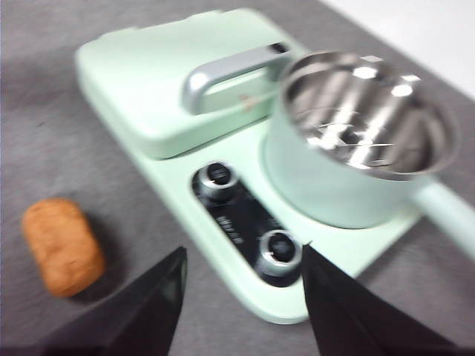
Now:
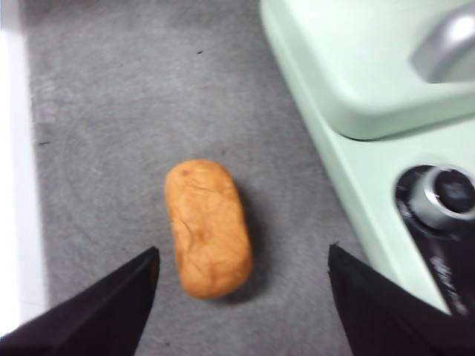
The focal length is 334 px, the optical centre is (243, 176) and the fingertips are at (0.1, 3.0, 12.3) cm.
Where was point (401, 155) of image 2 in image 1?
[192, 163]
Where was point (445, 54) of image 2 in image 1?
[194, 96]
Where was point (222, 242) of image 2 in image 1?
[73, 248]
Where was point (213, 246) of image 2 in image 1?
[66, 252]
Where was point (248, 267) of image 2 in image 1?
[99, 262]
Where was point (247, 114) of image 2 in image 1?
[88, 163]
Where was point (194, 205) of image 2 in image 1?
[45, 228]
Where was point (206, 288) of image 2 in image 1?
[66, 282]
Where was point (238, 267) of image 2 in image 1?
[89, 262]
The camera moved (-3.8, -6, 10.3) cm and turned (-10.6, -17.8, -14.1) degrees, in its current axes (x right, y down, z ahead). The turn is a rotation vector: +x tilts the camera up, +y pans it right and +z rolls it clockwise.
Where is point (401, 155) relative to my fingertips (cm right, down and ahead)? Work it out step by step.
Same point in image 1: (192, 163)
Lens distortion: small
Corrected for the turn = (192, 163) rotated by (10.6, 17.8, 14.1) degrees = (309, 100)
Parallax in x = 309 - 401 = -92 px
Pixels from centre = 309 - 243 = 66 px
Depth = (focal length · move right - pixels from centre · move ahead) / parallax = (334 · (-3.8) - 66 · 10.3) / (-92) = (-1269.2 - 679.8) / (-92) = -1949 / (-92) = 21.2 cm
Right of the camera = (x - centre x) · depth / focal length = (401 - 243) · 21.2 / 334 = 10.0 cm
Down from the camera = (y - centre y) · depth / focal length = (155 - 176) · 21.2 / 334 = -1.3 cm
Offset = (right, down, depth) - fingertips = (10.0, -1.3, 21.2) - (0.1, 3.0, 12.3) = (9.9, -4.3, 8.9) cm
If I closed now, would that point be between the fingertips? no
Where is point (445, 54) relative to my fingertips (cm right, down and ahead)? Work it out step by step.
Same point in image 1: (194, 96)
Lens distortion: small
Corrected for the turn = (194, 96) rotated by (10.6, 17.8, 14.1) degrees = (329, 28)
Parallax in x = 329 - 445 = -116 px
Pixels from centre = 329 - 243 = 86 px
Depth = (focal length · move right - pixels from centre · move ahead) / parallax = (334 · (-3.8) - 86 · 10.3) / (-116) = (-1269.2 - 885.8) / (-116) = -2155 / (-116) = 18.6 cm
Right of the camera = (x - centre x) · depth / focal length = (445 - 243) · 18.6 / 334 = 11.2 cm
Down from the camera = (y - centre y) · depth / focal length = (54 - 176) · 18.6 / 334 = -6.8 cm
Offset = (right, down, depth) - fingertips = (11.2, -6.8, 18.6) - (0.1, 3.0, 12.3) = (11.1, -9.8, 6.3) cm
If I closed now, would that point be between the fingertips? no
